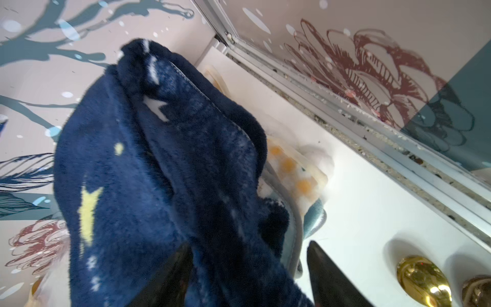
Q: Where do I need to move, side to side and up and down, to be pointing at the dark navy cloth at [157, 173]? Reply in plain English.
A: The planar move that aligns the end effector with the dark navy cloth at [157, 173] is 72 mm left and 12 mm up.
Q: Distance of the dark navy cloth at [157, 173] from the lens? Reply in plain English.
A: The distance from the camera to the dark navy cloth at [157, 173] is 137 mm.
